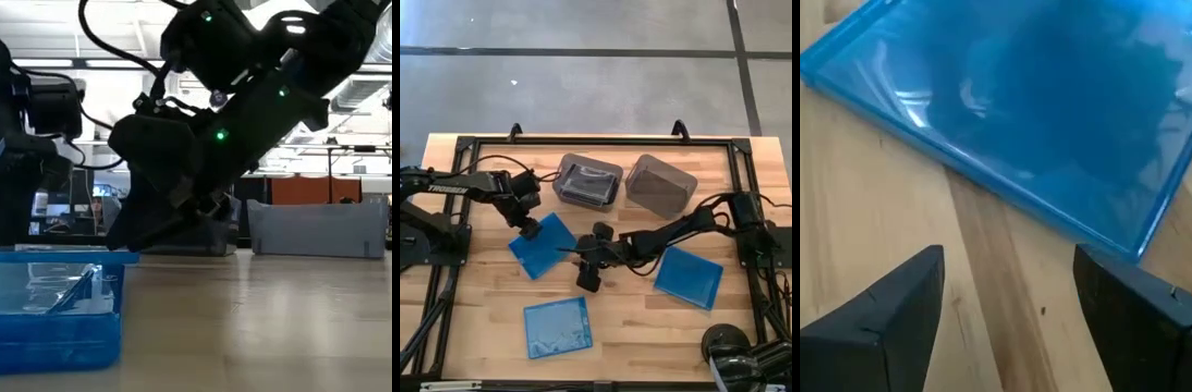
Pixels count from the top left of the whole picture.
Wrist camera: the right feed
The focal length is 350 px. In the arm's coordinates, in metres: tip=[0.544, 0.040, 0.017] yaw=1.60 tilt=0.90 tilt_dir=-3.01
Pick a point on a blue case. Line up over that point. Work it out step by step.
Blue case: at (1039, 120)
Spot straight below the gripper: (1015, 272)
Error right in the picture ≈ 0.013 m
Error up in the picture ≈ 0.065 m
Picture right, in the arm's axes = (cos(yaw), sin(yaw)) = (cos(1.60), sin(1.60)) = (-0.029, 1.000)
Picture up, in the arm's axes = (-sin(yaw), cos(yaw)) = (-1.000, -0.029)
Move = error right × picture right + error up × picture up = 0.013 × (-0.029, 1.000) + 0.065 × (-1.000, -0.029) = (-0.065, 0.011) m
Goal = tip + move = (0.544, 0.040) + (-0.065, 0.011) = (0.479, 0.051) m
Distance to move = √((-0.065)² + 0.011²) = 0.066 m
Lined up before the move (within 0.02 m)? 0.066 ≥ 0.02, so no
